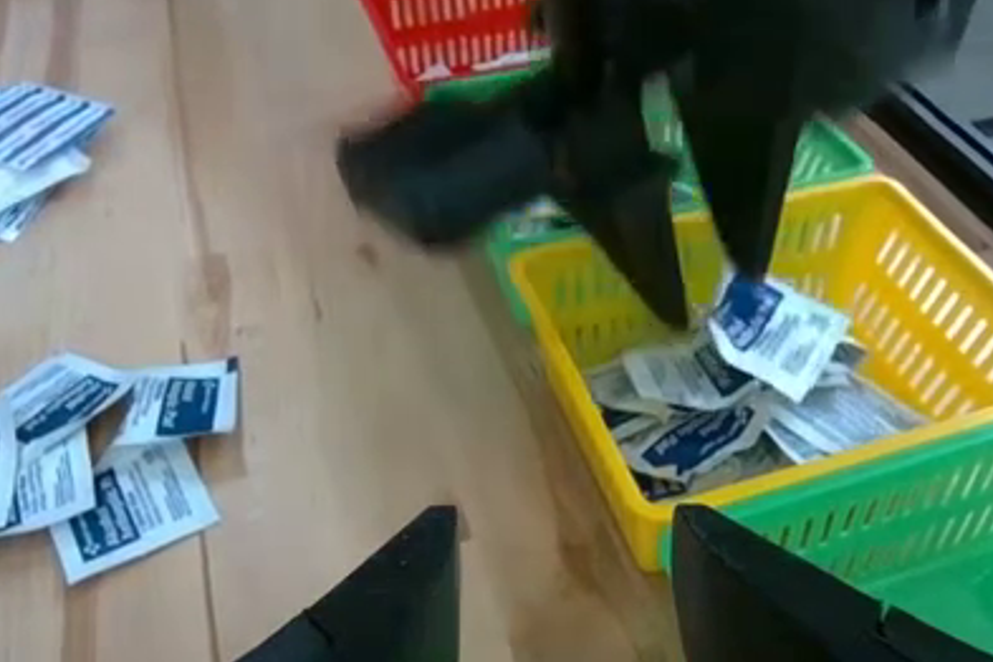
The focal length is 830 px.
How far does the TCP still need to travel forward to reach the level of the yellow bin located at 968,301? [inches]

7.0 in

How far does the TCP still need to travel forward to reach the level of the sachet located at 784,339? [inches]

6.6 in

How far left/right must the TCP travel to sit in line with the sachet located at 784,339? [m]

0.082 m right

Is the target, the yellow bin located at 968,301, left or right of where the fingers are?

Right

